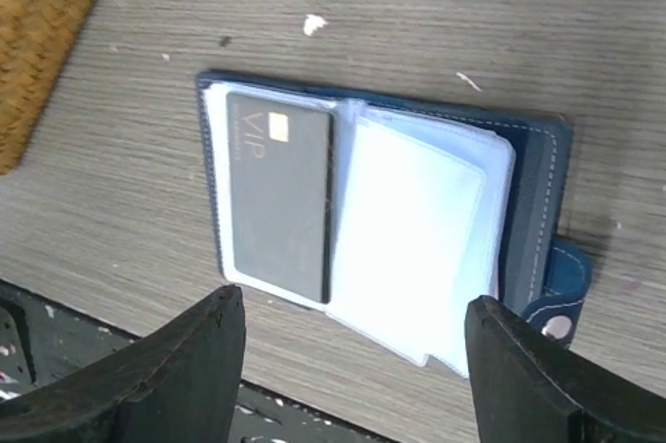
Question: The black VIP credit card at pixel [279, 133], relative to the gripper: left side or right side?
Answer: left

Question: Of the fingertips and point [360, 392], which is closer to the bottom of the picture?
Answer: point [360, 392]

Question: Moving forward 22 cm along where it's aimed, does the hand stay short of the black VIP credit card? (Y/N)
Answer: N

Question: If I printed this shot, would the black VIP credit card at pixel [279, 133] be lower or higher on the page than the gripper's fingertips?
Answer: higher

